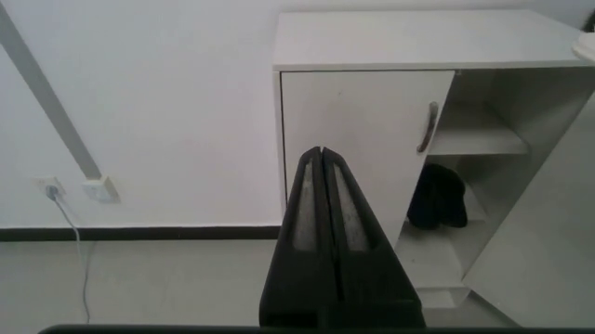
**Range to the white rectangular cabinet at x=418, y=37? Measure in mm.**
417

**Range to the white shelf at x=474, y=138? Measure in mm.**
551

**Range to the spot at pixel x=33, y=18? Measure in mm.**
552

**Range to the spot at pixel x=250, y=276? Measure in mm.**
893

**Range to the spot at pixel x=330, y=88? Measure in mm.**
372

